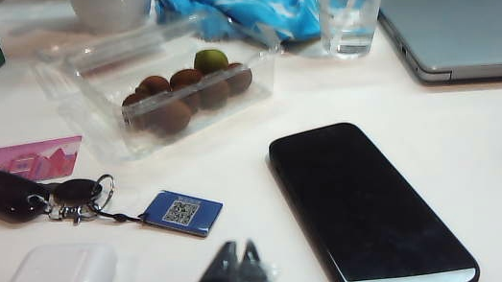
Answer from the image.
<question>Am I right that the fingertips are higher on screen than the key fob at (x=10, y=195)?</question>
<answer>No.</answer>
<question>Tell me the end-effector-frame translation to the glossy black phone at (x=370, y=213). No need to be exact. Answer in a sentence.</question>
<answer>Measured from the fingertips in the gripper's own frame, the glossy black phone at (x=370, y=213) lies 7 centimeters to the right, 14 centimeters down and 15 centimeters forward.</answer>
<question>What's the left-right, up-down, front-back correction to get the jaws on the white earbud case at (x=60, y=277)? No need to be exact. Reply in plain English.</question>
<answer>Roughly 11 centimeters to the left, 13 centimeters down and 10 centimeters forward.</answer>
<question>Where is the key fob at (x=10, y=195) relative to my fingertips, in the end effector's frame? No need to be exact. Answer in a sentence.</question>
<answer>In the gripper frame, the offset from the fingertips to the key fob at (x=10, y=195) is 19 centimeters to the left, 14 centimeters down and 17 centimeters forward.</answer>
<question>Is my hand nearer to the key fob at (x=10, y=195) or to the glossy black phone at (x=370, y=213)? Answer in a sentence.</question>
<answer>Closest is the glossy black phone.</answer>
